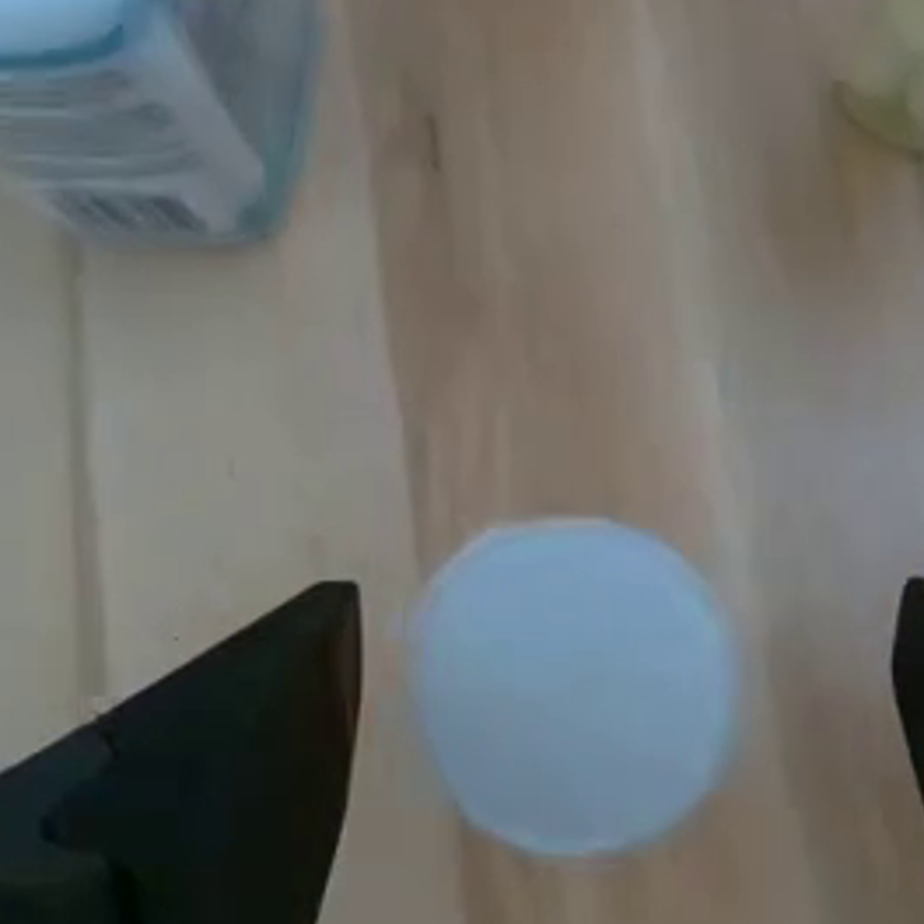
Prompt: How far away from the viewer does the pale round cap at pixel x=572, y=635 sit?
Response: 9.3 centimetres from the camera.

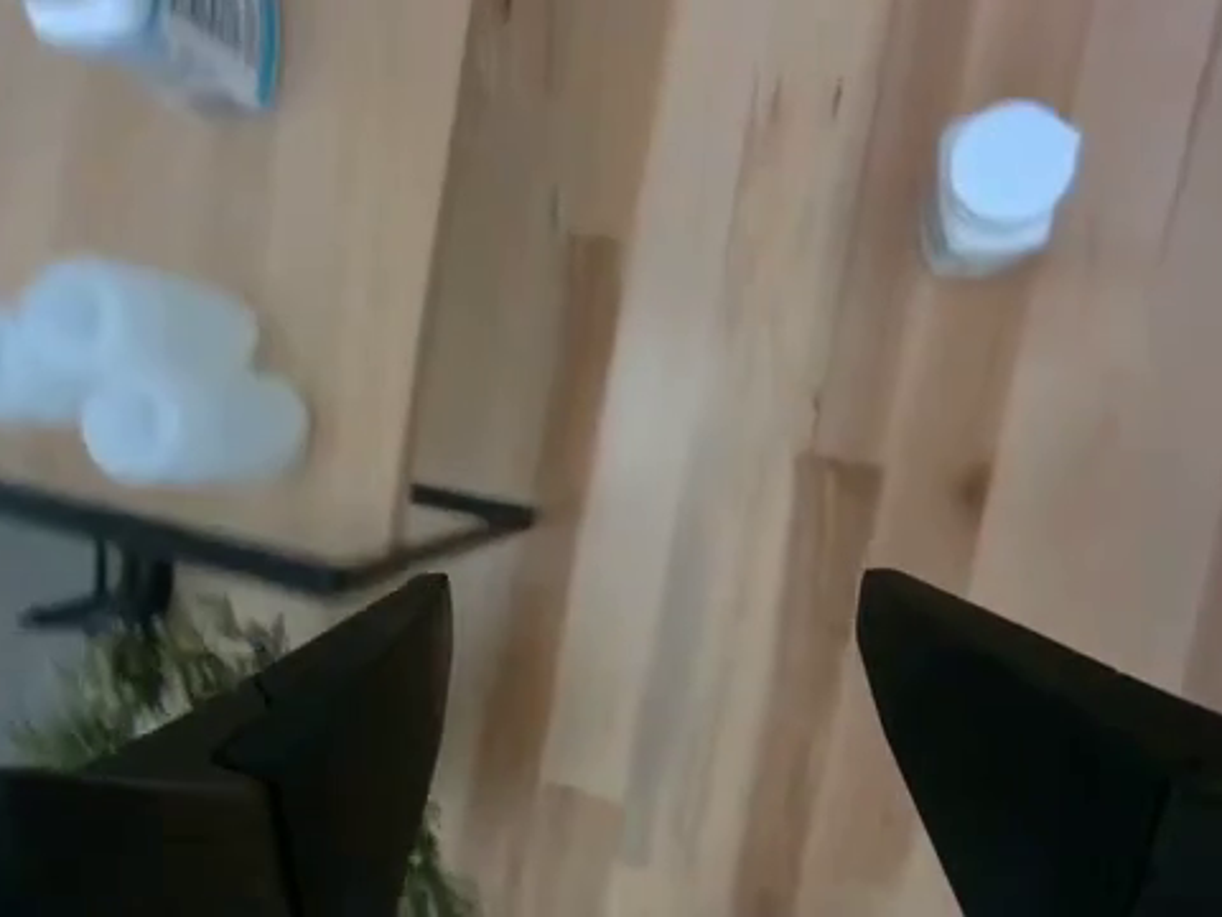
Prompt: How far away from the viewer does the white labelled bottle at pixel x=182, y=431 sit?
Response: 21.0 centimetres from the camera.

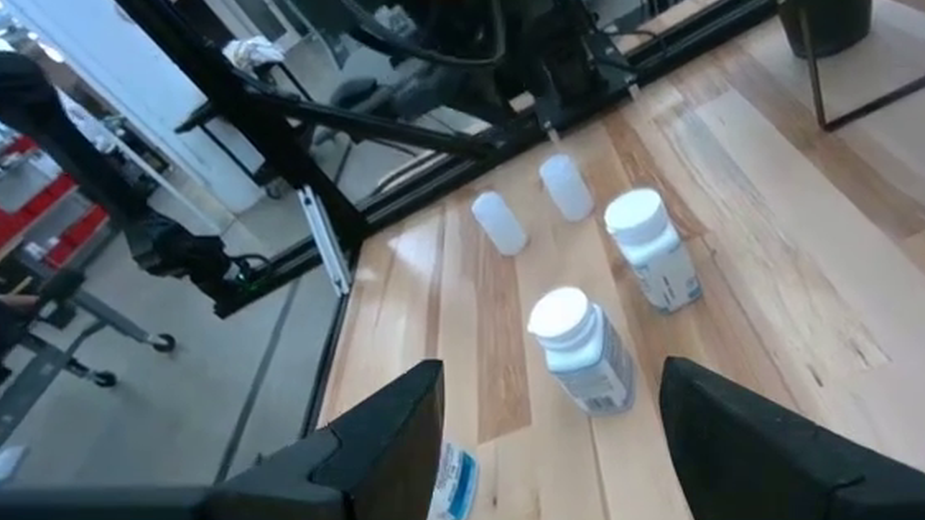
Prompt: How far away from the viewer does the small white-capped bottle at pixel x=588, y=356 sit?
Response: 32.7 centimetres from the camera.

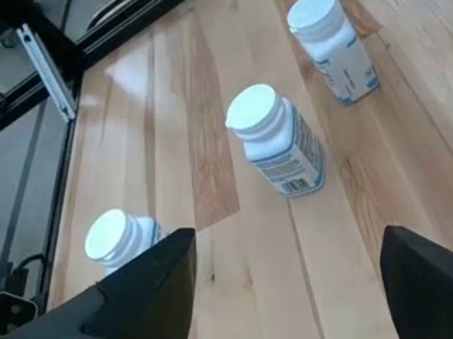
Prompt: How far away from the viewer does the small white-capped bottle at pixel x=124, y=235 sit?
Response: 32.5 centimetres from the camera.

